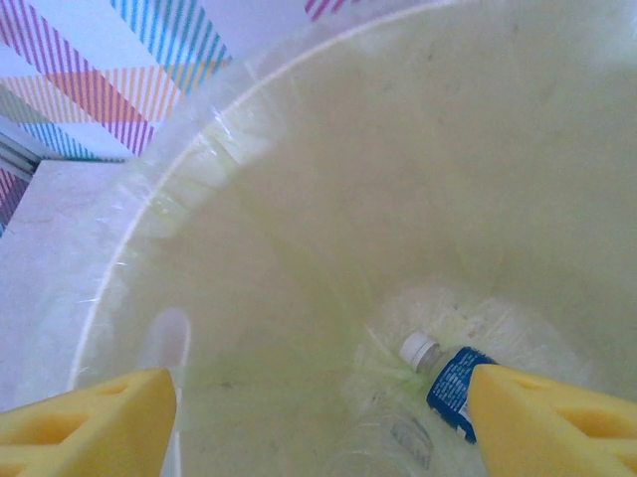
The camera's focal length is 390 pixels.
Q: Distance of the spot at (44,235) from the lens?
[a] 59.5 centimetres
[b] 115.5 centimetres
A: a
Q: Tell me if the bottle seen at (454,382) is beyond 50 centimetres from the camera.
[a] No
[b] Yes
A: a
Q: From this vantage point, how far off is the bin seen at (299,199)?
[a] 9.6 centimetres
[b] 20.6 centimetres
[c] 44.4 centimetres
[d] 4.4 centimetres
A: b
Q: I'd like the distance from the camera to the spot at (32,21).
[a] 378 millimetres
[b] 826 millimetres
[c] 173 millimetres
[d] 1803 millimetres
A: a
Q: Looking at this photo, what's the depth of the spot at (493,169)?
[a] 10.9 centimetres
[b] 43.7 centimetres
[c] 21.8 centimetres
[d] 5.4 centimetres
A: c
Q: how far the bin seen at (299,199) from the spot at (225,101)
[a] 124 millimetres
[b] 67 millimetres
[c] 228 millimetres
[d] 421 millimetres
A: b
